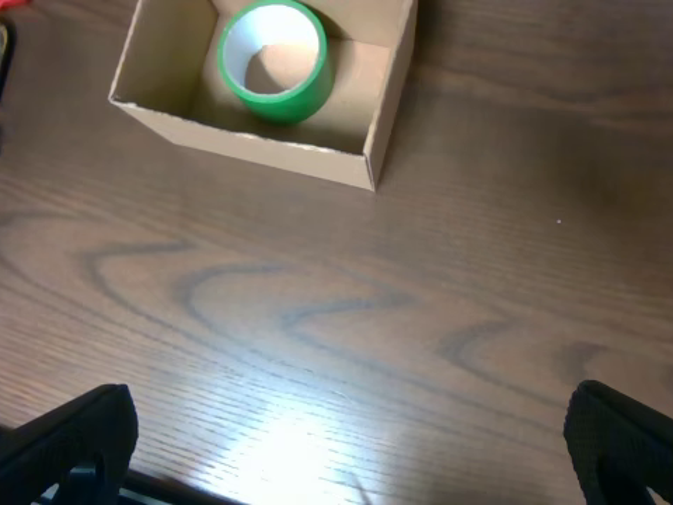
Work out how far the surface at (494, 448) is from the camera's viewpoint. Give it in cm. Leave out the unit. 35.7
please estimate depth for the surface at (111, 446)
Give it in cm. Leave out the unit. 8.9
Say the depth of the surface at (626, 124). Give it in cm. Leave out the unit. 36.9
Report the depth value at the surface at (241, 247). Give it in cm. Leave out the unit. 40.3
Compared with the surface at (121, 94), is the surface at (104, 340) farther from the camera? yep
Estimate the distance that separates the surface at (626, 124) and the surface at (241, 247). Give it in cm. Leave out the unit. 34.2
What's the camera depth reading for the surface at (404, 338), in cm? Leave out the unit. 37.6
